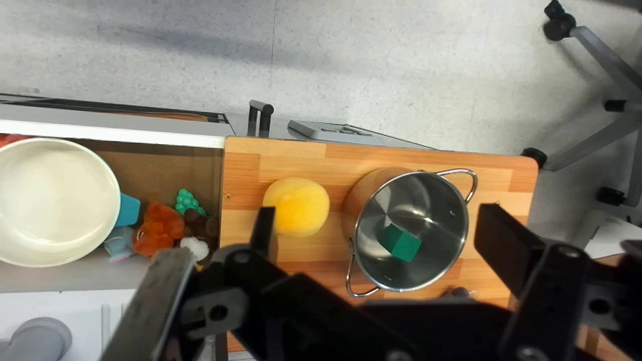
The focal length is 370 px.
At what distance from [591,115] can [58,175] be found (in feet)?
4.712

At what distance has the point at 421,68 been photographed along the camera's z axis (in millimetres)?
1009

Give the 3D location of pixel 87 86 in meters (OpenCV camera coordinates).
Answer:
(-0.512, -0.208, 0.811)

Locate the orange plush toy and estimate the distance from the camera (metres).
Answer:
(158, 228), 0.411 metres

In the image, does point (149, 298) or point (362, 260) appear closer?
point (149, 298)

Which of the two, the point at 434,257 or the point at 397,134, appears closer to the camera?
the point at 434,257

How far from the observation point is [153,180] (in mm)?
445

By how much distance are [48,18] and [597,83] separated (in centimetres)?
151.2

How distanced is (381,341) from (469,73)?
1.116 m

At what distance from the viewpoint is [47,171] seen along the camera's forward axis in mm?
386

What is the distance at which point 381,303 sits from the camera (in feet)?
0.314

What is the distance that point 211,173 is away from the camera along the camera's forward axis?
459 millimetres

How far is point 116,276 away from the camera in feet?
1.289

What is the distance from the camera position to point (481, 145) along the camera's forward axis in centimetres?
111.7

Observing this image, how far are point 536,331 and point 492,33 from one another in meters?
1.157

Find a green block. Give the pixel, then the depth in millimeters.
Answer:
(401, 243), 409 millimeters

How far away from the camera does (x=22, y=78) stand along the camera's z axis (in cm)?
77.7

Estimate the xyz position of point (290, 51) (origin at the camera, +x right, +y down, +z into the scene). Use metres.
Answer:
(-0.073, -0.318, 0.906)

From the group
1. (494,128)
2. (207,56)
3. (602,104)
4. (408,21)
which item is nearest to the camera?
(207,56)
